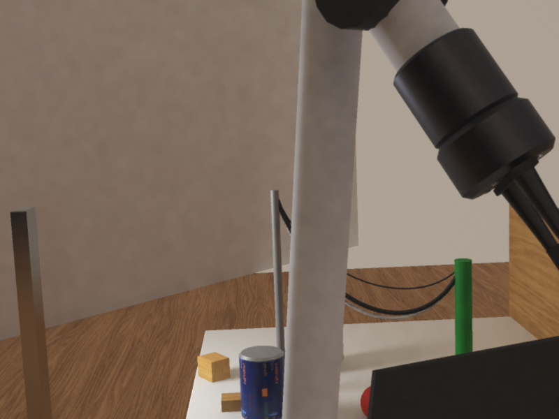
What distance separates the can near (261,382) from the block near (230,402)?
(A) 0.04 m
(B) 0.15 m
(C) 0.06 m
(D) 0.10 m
D
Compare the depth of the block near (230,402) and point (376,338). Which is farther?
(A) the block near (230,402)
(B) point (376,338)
B
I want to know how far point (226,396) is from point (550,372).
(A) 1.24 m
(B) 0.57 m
B
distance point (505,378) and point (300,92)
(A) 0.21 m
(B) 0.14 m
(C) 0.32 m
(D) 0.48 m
D
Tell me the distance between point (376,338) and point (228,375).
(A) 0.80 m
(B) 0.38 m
B
